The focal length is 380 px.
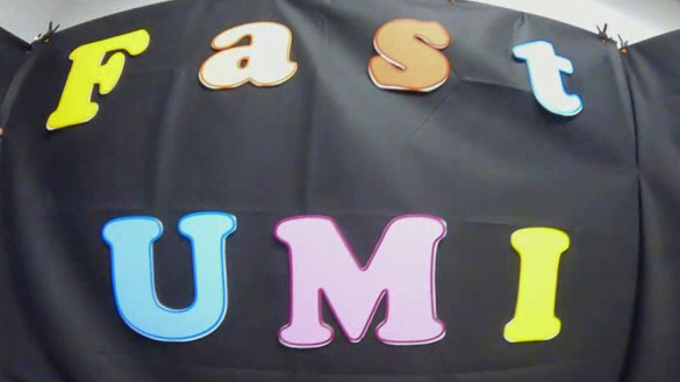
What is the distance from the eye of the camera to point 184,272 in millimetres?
840

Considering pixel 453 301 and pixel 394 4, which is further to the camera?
pixel 394 4

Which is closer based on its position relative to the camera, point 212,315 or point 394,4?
point 212,315

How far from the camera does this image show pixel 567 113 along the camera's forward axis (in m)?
0.953

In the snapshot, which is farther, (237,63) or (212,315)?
(237,63)

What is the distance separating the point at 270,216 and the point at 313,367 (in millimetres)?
415

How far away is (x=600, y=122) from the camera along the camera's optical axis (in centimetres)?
95.5

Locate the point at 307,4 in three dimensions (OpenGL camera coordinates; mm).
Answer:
(-118, 648, -1009)

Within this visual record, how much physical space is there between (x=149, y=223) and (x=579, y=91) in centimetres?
127.1

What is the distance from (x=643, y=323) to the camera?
2.493 ft

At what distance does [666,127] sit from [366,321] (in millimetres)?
1089

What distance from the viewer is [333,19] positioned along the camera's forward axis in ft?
3.275

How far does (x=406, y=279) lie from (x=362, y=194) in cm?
24.8

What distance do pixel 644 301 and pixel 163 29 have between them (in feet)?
5.591

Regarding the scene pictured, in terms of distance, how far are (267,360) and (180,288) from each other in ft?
0.941

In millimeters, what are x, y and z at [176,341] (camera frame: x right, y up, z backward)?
(-413, -390, -797)

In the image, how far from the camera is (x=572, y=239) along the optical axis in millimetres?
868

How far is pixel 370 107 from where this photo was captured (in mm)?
933

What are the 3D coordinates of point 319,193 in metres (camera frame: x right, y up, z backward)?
(-0.049, -0.005, -0.886)

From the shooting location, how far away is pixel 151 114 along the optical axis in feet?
3.048

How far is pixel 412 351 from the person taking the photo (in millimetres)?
801
